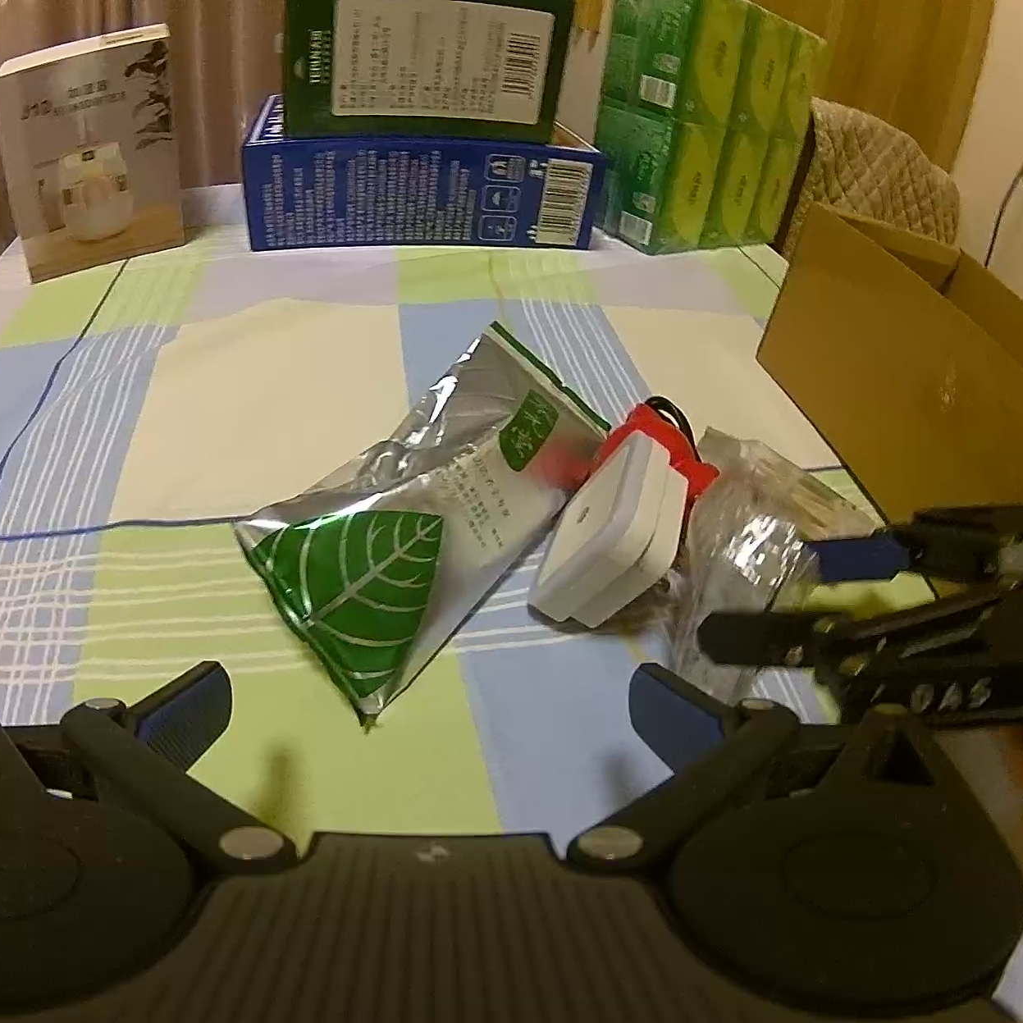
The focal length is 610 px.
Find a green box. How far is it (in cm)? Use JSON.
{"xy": [432, 65], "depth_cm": 33.8}
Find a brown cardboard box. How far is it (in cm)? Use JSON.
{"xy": [941, 385], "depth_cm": 23.1}
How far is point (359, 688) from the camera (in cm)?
20.1
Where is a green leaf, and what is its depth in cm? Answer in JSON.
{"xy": [414, 525], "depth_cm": 21.4}
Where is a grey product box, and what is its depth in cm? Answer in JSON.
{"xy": [94, 156], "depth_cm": 33.7}
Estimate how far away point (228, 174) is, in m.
1.20
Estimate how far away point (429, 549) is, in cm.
21.6
